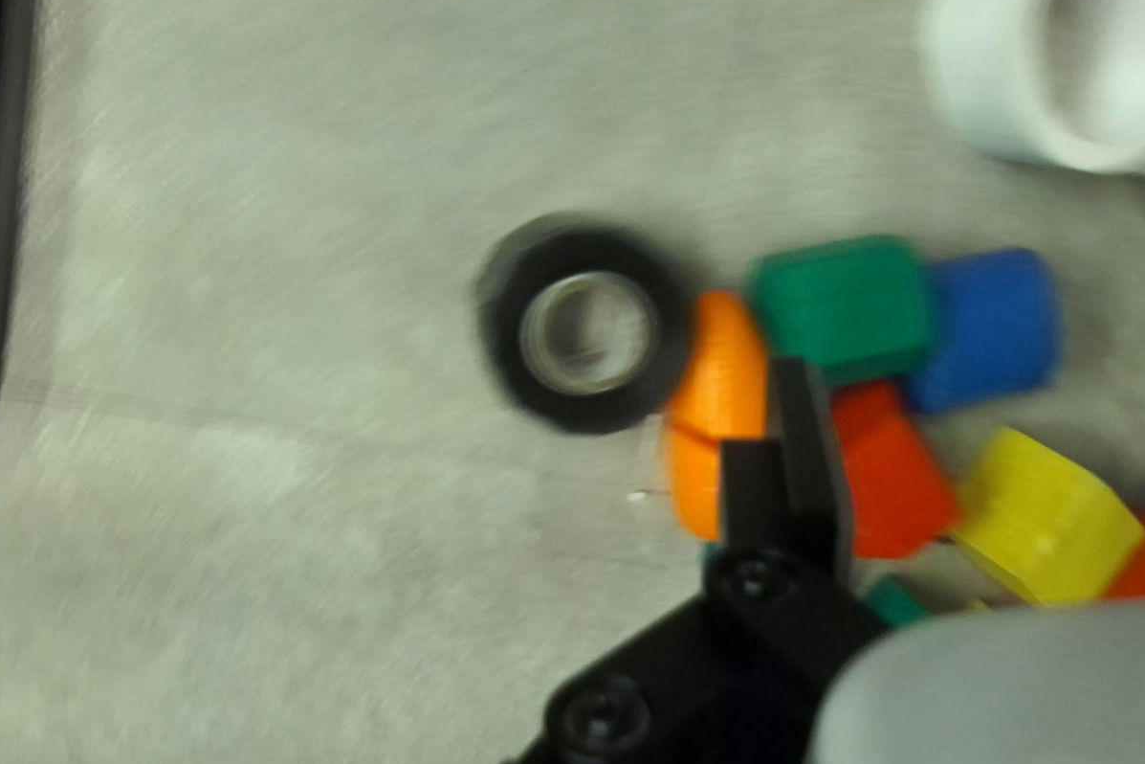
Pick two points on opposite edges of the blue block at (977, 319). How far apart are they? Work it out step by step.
Real span ≈ 4.2 cm
Edges: (967, 256), (991, 397)
Span in pixels = sqrt((991 - 967)^2 + (397 - 256)^2) = 143 px
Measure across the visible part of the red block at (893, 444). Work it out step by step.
Real span ≈ 5.2 cm
Edges: (882, 381), (912, 555)
Span in pixels = sqrt((912 - 882)^2 + (555 - 381)^2) = 177 px
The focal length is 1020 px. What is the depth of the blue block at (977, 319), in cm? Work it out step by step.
Depth = focal length * real span / span in pixels = 1020 * 4.2 / 143 = 30.0 cm
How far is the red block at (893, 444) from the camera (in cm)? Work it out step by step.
Depth = focal length * real span / span in pixels = 1020 * 5.2 / 177 = 30.0 cm
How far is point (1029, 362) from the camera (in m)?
0.30
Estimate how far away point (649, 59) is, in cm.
28.0
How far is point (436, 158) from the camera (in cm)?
27.2
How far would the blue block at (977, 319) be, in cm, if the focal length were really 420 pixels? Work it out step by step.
Depth = focal length * real span / span in pixels = 420 * 4.2 / 143 = 12.3 cm
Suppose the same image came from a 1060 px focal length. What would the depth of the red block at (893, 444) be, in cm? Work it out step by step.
Depth = focal length * real span / span in pixels = 1060 * 5.2 / 177 = 31.1 cm
